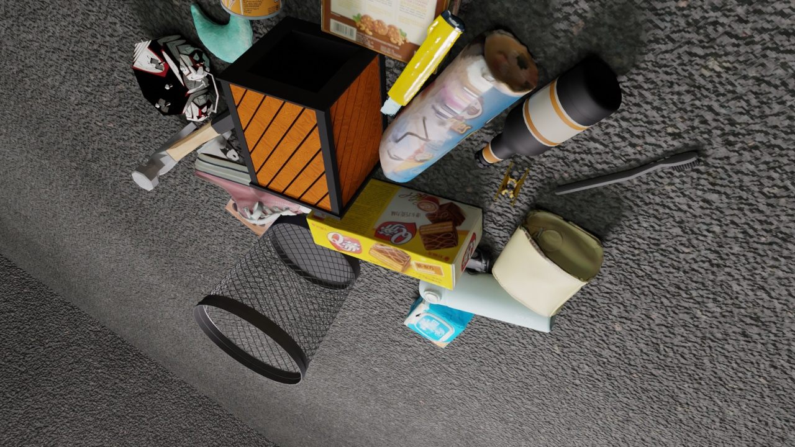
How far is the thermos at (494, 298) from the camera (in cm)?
86.9
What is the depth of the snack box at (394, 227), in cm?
82.0
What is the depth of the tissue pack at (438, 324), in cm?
99.1
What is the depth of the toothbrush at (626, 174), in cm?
63.6
